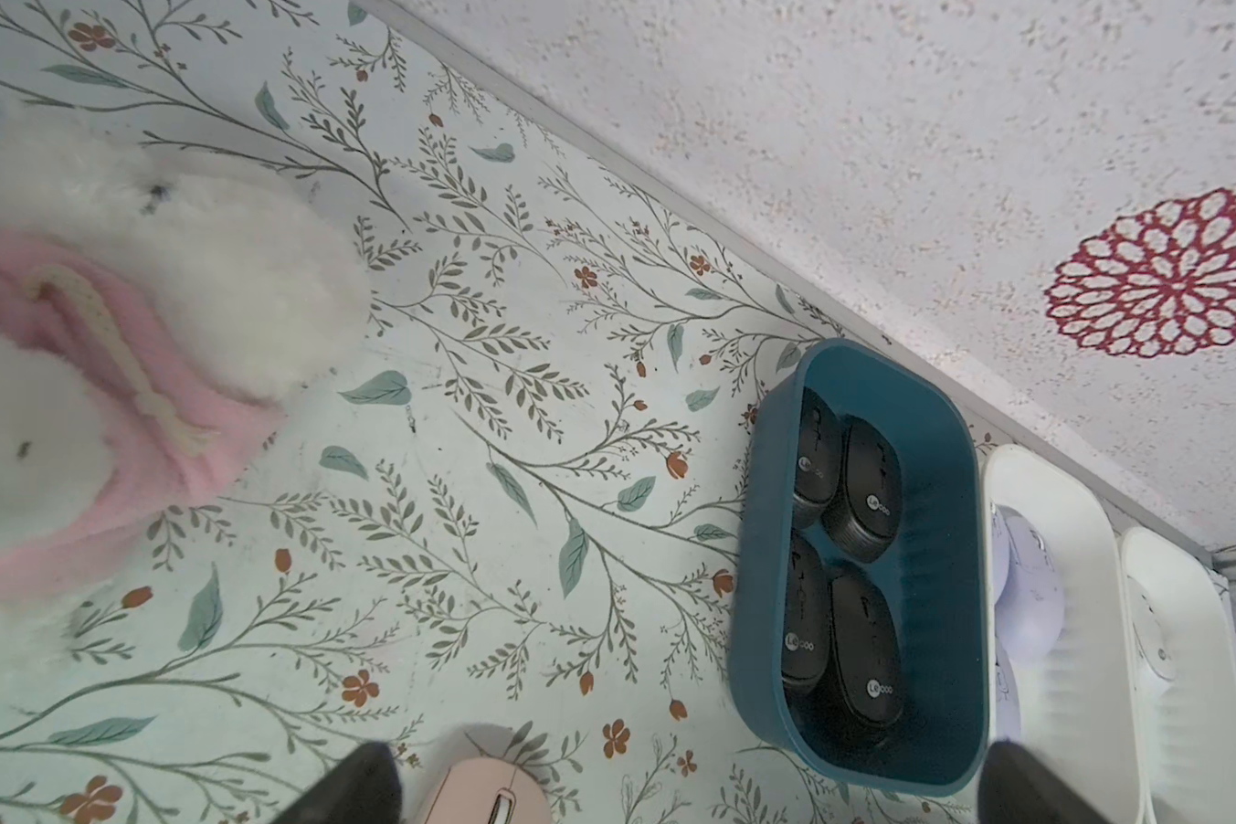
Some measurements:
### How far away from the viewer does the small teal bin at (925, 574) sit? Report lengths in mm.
It's roughly 435 millimeters from the lens.

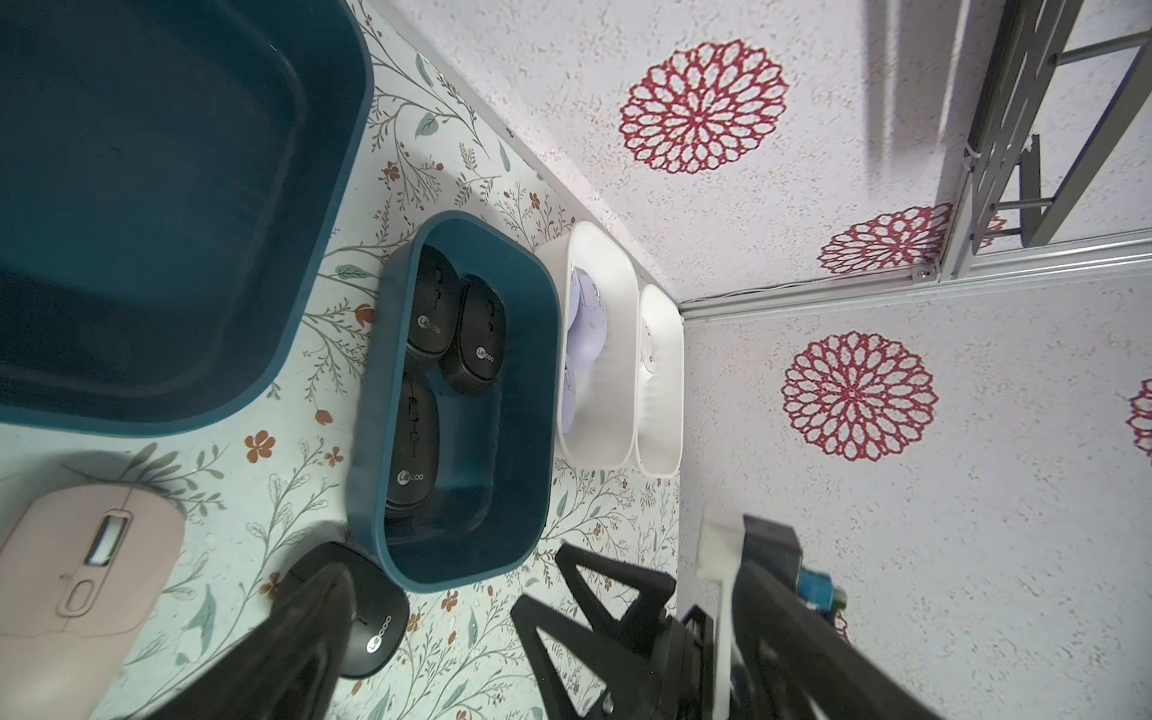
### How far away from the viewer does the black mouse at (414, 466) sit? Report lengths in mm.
It's roughly 283 millimeters from the lens.

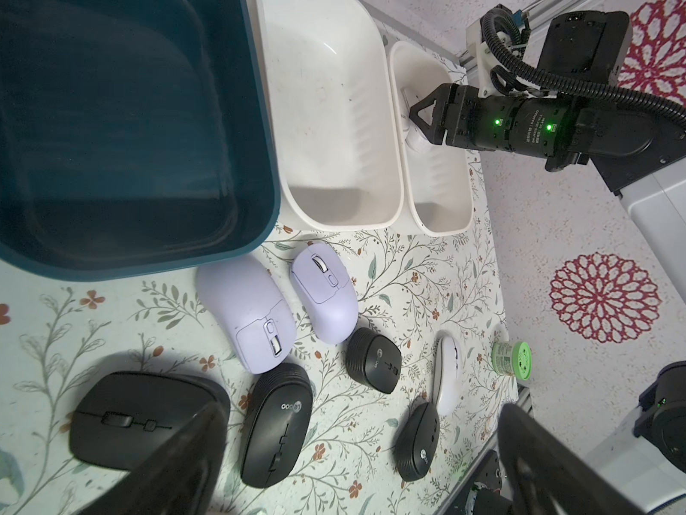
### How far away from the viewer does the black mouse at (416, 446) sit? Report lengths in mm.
It's roughly 374 millimeters from the lens.

